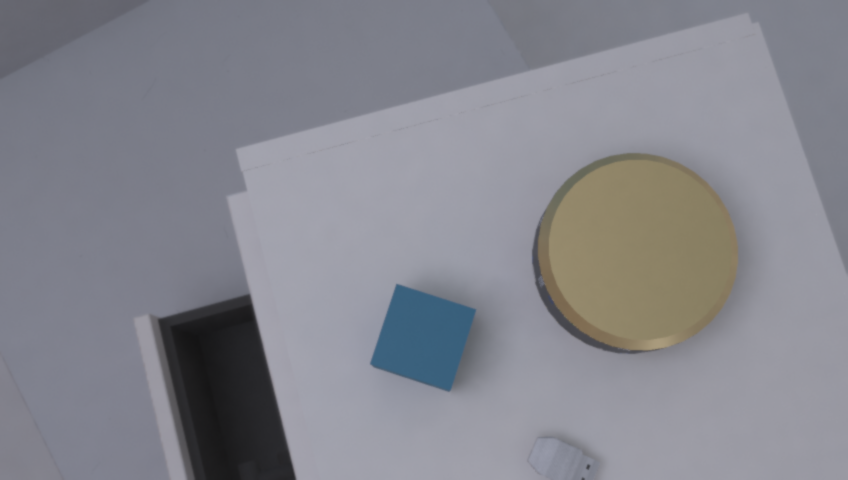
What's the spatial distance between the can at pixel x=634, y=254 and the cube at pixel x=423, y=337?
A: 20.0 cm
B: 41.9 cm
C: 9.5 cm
C
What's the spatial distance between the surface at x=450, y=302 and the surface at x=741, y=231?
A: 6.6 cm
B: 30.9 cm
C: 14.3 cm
C
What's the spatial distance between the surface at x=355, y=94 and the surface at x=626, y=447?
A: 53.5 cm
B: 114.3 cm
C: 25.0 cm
A
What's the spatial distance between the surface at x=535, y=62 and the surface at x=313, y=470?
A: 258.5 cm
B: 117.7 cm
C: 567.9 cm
B
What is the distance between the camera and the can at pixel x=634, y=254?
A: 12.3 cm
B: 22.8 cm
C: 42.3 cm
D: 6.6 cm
C
